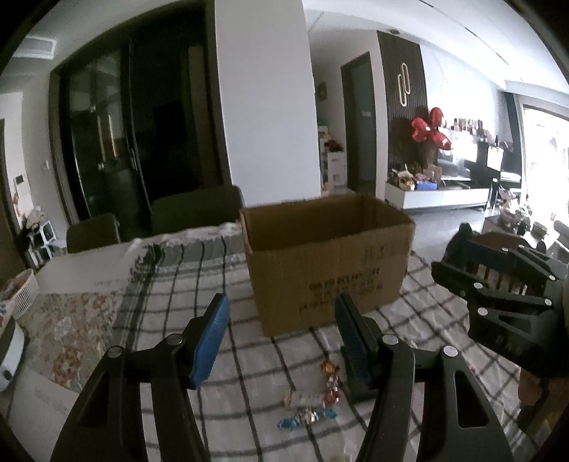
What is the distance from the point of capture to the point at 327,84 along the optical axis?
10.220 feet

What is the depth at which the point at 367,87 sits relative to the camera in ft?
7.154

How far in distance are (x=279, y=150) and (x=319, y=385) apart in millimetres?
1312

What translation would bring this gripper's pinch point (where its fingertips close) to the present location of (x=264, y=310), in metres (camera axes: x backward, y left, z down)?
(-0.136, 0.022, 0.052)

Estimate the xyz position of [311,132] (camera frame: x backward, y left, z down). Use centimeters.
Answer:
(-127.3, -18.6, -70.1)

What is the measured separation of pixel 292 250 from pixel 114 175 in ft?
5.670

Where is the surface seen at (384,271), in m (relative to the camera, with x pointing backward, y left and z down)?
(-0.279, -0.143, 0.041)

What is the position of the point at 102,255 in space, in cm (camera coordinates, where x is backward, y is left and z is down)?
(-58.0, 63.7, 5.0)

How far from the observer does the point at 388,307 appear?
32.0 cm

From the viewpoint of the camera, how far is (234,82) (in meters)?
1.043

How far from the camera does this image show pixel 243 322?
327mm

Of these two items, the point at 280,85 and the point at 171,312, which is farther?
the point at 280,85

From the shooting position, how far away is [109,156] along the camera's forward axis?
1173mm

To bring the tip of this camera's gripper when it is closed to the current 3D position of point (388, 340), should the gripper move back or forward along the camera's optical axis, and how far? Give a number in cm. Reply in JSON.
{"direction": "back", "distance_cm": 5.8}

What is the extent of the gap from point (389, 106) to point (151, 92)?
2.290 meters

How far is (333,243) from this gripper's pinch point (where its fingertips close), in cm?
12.4

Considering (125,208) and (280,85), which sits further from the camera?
(125,208)

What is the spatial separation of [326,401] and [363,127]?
10.528 ft

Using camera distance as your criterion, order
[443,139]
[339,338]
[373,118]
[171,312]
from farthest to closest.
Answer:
1. [373,118]
2. [443,139]
3. [171,312]
4. [339,338]

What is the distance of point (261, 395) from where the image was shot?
0.217 meters

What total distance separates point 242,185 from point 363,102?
2.294 metres

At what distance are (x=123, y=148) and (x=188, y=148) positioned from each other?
515 millimetres

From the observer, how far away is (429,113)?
1890 mm

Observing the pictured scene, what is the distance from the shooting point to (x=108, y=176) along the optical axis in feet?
4.080

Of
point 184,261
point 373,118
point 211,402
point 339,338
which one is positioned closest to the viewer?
point 211,402

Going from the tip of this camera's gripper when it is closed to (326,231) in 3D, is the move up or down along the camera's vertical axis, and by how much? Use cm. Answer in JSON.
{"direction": "up", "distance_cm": 5.4}

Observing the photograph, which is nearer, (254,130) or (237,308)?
(237,308)
